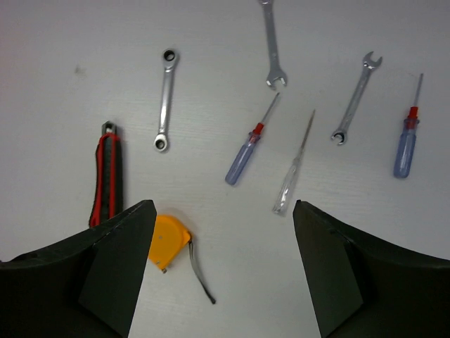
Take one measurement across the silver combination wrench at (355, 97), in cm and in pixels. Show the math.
Physical size ≈ 10.6 cm
Opposite edges: (337, 138), (373, 60)
Size in the image = √((373 - 337)² + (138 - 60)²) = 86 px
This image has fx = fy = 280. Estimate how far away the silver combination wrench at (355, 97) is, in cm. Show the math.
Depth = focal length · physical size / size in the image = 280 · 10.6 / 86 = 34.5 cm
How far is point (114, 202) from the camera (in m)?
0.348
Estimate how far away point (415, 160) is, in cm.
32.1
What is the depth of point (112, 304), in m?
0.094
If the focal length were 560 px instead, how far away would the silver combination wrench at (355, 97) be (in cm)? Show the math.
Depth = focal length · physical size / size in the image = 560 · 10.6 / 86 = 69.0 cm
